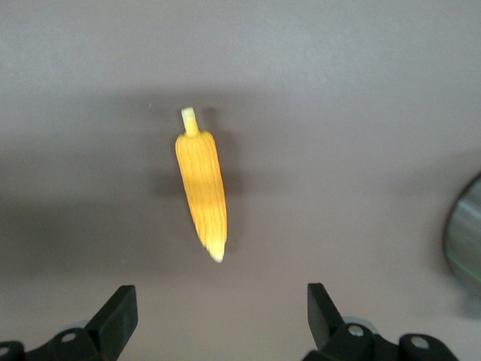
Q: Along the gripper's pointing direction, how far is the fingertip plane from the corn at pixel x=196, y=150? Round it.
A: 7 in.
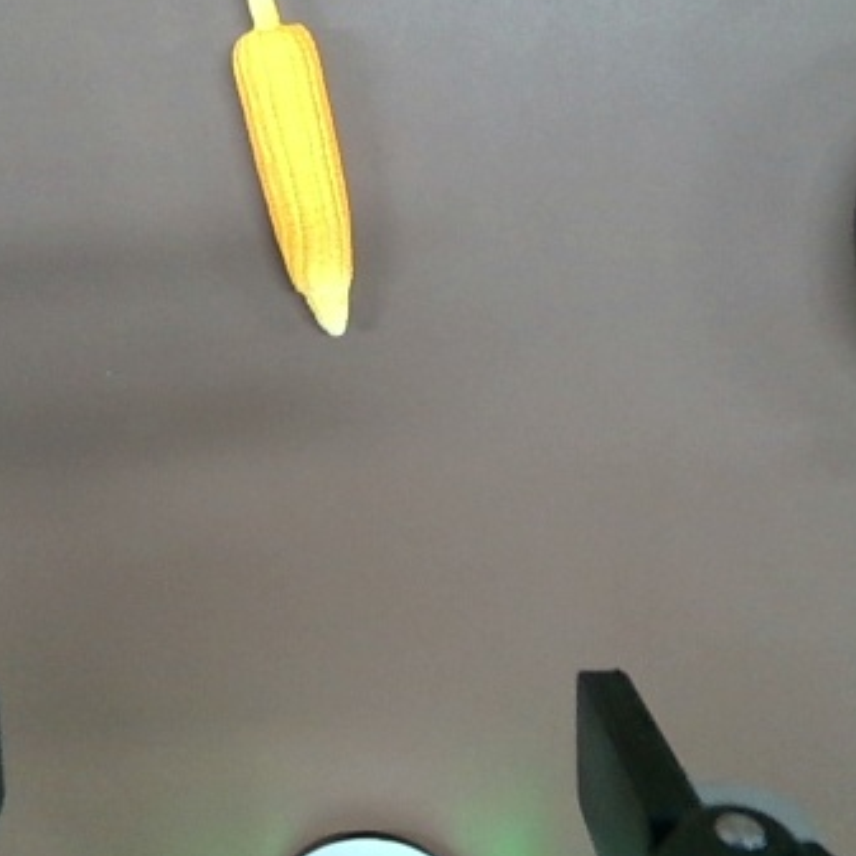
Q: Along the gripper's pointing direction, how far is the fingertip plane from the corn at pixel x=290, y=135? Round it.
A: 16 in.
